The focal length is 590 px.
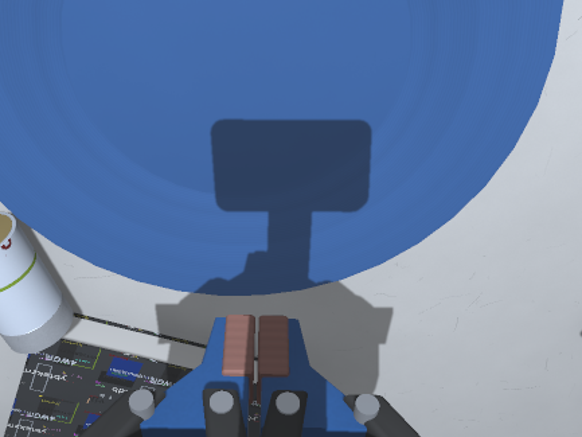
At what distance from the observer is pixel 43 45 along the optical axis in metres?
0.210

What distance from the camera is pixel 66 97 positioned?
0.735 feet

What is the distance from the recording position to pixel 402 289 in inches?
12.28

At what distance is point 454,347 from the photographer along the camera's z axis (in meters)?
0.346

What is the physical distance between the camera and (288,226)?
26.7cm

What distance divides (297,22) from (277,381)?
5.51 inches

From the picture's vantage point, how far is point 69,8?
0.670ft

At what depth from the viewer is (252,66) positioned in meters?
0.223

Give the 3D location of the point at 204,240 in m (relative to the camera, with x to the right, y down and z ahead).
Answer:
(-0.039, 0.010, 0.266)

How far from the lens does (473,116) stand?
0.231 metres

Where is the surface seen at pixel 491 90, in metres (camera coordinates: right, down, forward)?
(0.075, -0.048, 0.224)
